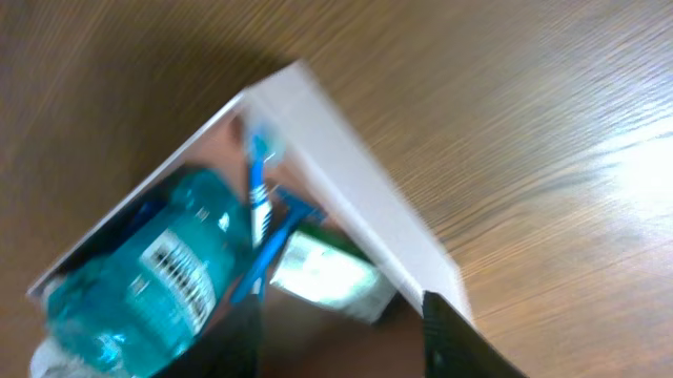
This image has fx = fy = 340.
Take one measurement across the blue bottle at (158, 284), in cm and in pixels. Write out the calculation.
Actual size ≈ 12.9 cm
Edges: (77, 355), (246, 210)
Size in the image = √((246 - 77)² + (355 - 210)²) = 223 px
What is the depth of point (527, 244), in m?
0.244
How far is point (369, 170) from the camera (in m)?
0.212
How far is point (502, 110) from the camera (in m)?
0.205
